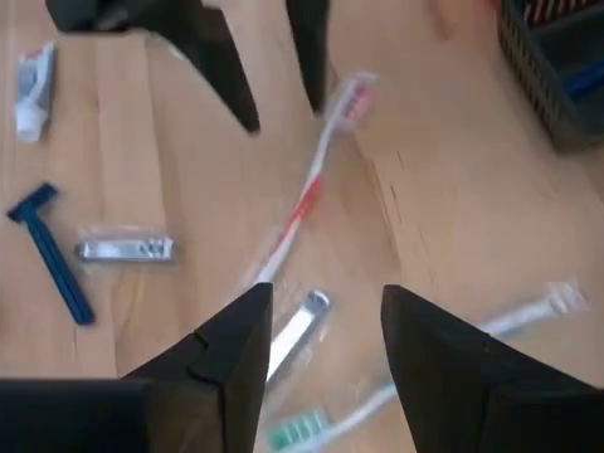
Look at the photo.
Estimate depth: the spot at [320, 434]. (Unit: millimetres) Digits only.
208
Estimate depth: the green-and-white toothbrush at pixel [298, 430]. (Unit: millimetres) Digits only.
211
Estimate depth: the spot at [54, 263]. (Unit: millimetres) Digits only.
271
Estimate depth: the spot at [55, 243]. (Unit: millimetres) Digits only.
281
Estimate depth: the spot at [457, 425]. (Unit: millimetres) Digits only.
68
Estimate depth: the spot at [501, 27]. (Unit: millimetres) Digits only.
238
